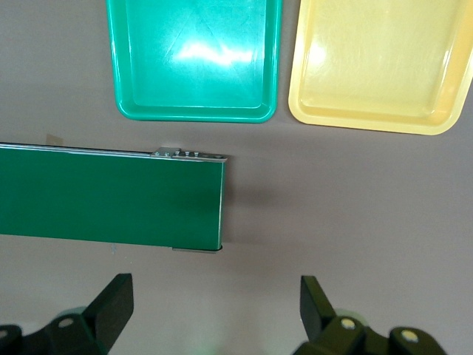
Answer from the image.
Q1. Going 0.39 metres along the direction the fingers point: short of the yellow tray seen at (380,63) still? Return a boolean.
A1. false

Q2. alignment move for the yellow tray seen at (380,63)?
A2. 0.234 metres to the right / 0.204 metres up

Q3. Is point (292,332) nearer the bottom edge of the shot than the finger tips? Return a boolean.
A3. true

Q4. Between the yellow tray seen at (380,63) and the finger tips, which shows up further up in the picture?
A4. the yellow tray seen at (380,63)

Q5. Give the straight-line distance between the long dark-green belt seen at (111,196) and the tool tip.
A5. around 0.341 metres

